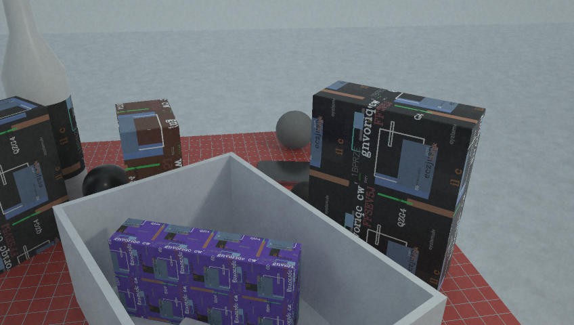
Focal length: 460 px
- Pick the farther one: the ball at (294, 129) or the box at (394, 170).
- the ball
- I'd like the distance from the camera to the surface at (80, 156).
- about 65.6 cm
- How much distance separates the camera from the surface at (104, 179)?
- about 60.7 cm
- I need to know: is the surface at (162, 197) nearer the camera than the surface at (147, 256) is?
- no
